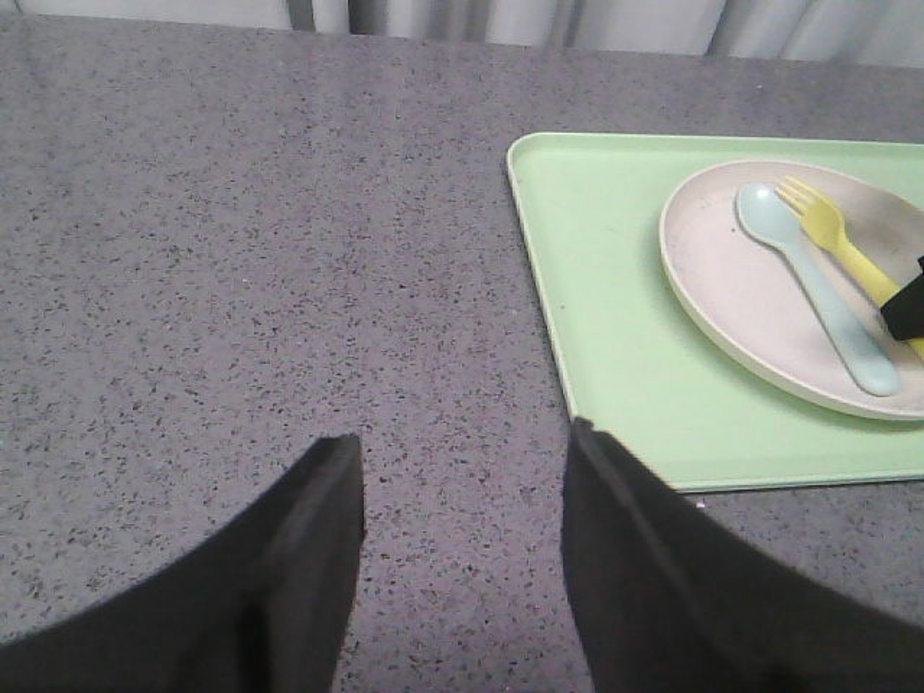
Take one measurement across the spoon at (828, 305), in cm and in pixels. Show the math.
Physical span ≈ 15.9 cm
Edges: (742, 186), (893, 393)
Span in the image = √((893 − 742)² + (393 − 186)²) = 256 px
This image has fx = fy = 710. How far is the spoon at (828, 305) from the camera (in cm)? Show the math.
Depth = focal length × physical span ÷ span in the image = 710 × 15.9 ÷ 256 = 44.1 cm
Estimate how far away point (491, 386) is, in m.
0.354
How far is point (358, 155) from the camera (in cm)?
46.3
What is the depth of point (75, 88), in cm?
47.2
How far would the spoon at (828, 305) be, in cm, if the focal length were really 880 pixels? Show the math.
Depth = focal length × physical span ÷ span in the image = 880 × 15.9 ÷ 256 = 54.7 cm
